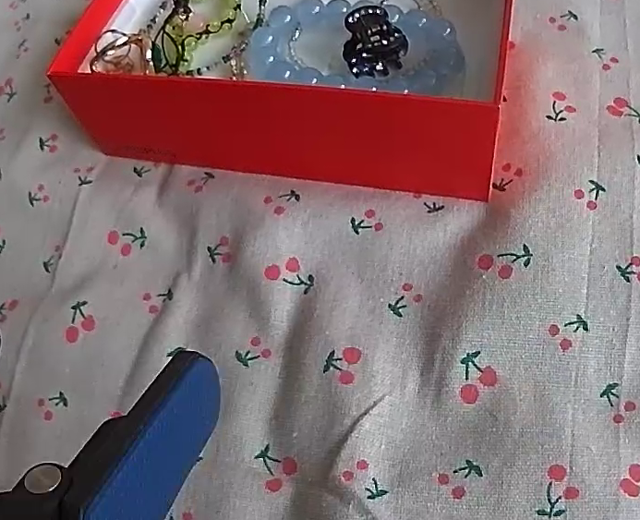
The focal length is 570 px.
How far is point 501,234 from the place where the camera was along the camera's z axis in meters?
0.194

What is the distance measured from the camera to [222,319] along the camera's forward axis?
0.687 feet

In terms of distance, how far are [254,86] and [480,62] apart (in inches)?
3.11

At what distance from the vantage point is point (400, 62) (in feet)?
0.644

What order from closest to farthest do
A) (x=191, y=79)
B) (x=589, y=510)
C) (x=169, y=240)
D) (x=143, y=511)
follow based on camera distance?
(x=143, y=511)
(x=589, y=510)
(x=191, y=79)
(x=169, y=240)

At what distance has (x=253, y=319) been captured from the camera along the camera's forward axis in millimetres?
207

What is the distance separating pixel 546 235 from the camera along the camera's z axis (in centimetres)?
18.8

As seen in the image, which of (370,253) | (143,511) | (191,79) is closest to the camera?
(143,511)

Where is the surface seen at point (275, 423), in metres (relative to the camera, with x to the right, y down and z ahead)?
(-0.017, 0.055, 0.187)

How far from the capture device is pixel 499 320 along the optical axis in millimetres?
181

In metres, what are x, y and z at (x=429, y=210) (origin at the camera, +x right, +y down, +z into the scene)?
(0.041, -0.018, 0.207)

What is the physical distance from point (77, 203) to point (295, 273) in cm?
11.0

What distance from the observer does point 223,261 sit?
0.715ft

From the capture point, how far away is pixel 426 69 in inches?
7.44

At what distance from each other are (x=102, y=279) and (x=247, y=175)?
0.075 meters

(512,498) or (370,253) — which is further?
(370,253)

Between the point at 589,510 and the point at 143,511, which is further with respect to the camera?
the point at 589,510

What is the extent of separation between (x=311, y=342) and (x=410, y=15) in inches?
4.88

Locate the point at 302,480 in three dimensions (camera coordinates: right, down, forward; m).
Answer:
(-0.009, 0.071, 0.175)

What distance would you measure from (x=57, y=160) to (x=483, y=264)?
200mm

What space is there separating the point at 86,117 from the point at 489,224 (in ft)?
0.568

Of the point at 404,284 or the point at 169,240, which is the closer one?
the point at 404,284

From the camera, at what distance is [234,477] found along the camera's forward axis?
181mm
